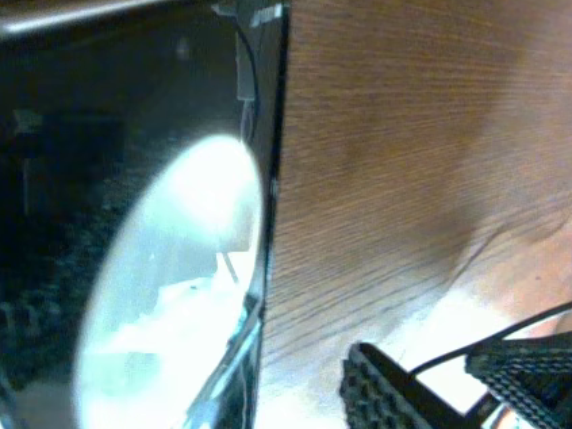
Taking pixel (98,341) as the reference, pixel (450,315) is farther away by 8.3 inches.
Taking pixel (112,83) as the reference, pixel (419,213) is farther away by 4.7 inches.
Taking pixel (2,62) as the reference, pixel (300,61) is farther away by 1.9 inches.
